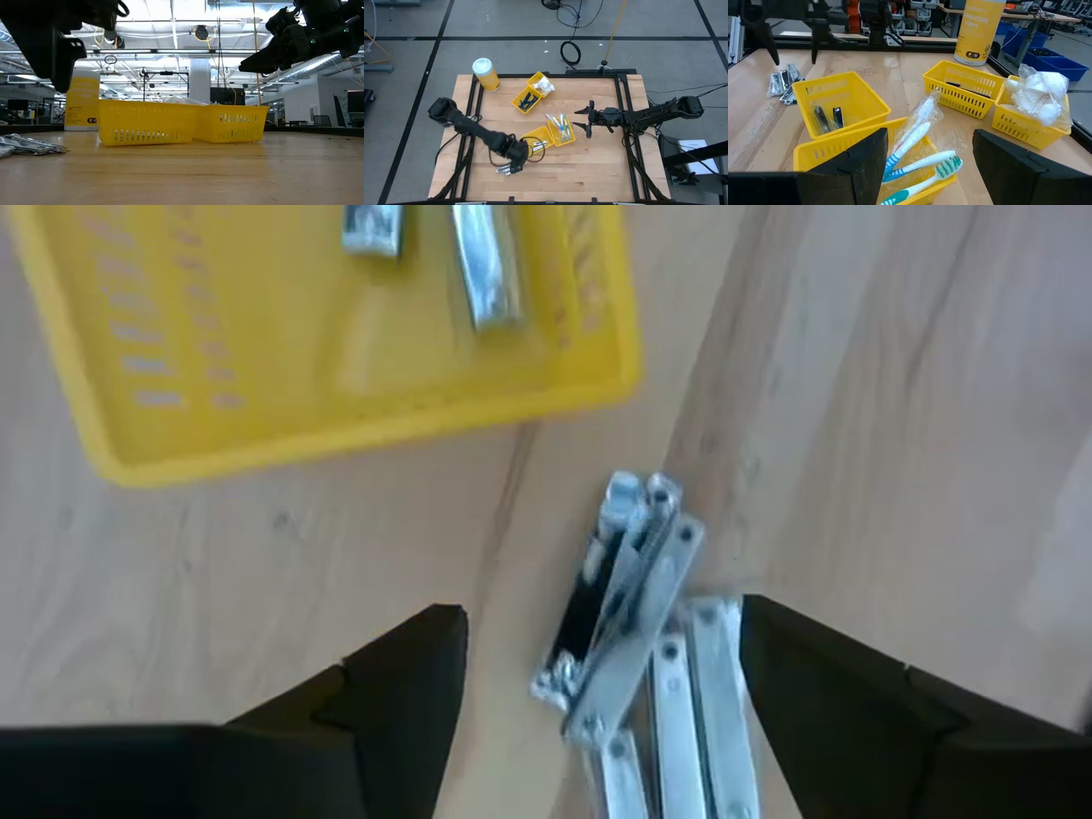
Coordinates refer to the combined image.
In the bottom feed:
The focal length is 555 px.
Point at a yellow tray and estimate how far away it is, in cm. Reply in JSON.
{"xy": [326, 395], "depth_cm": 16.0}
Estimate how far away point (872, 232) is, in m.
0.171
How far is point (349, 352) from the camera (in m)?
0.159
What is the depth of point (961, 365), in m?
0.183
